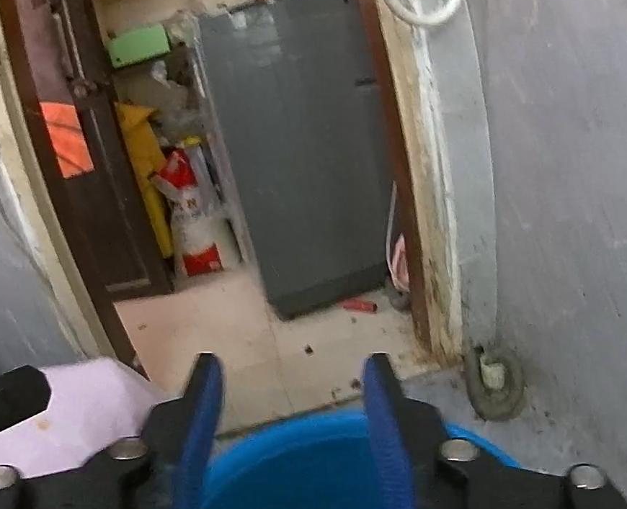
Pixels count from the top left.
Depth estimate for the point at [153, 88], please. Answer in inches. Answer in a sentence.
From the viewpoint of this photo, the point at [153, 88] is 60.8 inches away.
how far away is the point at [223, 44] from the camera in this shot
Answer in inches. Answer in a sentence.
In camera coordinates, the point at [223, 44] has a depth of 37.4 inches.
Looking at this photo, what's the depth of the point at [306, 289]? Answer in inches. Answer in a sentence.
Relative to the camera, the point at [306, 289] sits at a depth of 49.2 inches.
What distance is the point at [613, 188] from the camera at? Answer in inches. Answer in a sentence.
The distance between the lens and the point at [613, 188] is 19.0 inches.
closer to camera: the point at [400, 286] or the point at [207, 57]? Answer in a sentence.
From the camera's viewpoint, the closer of the point at [400, 286] and the point at [207, 57] is the point at [207, 57].
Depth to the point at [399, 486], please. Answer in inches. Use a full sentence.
The distance from the camera to the point at [399, 486] comes out to 3.1 inches.
